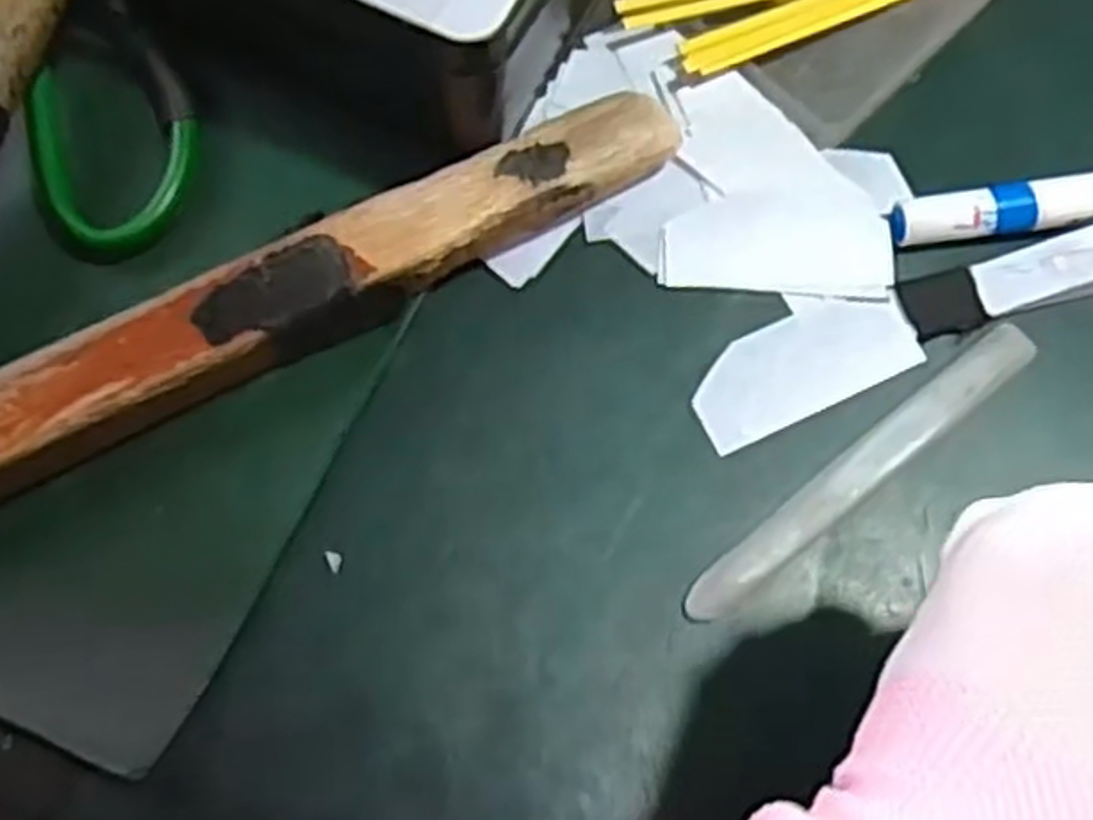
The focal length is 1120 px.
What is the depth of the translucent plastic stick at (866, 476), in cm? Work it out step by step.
Edge pixels: (691, 620), (1021, 331)
Actual size ≈ 12.5 cm
Size in pixels = sqrt((1021 - 691)^2 + (620 - 331)^2) = 439 px
Depth = focal length * actual size / size in pixels = 1120 * 12.5 / 439 = 31.9 cm
